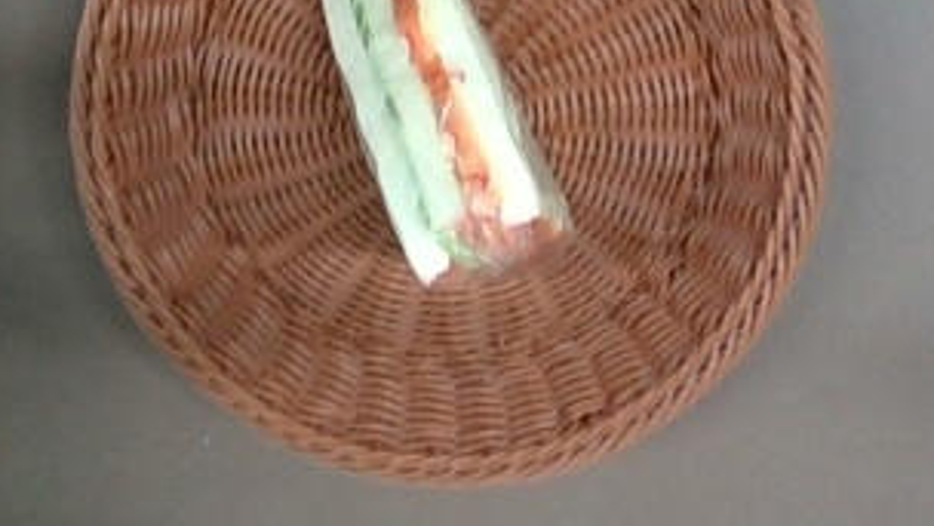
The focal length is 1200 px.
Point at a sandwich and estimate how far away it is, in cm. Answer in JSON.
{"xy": [434, 96], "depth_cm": 41.3}
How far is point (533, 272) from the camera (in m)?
0.51
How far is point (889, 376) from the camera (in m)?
0.54
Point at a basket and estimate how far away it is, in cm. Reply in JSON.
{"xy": [692, 229], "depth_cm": 50.4}
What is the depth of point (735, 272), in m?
0.48
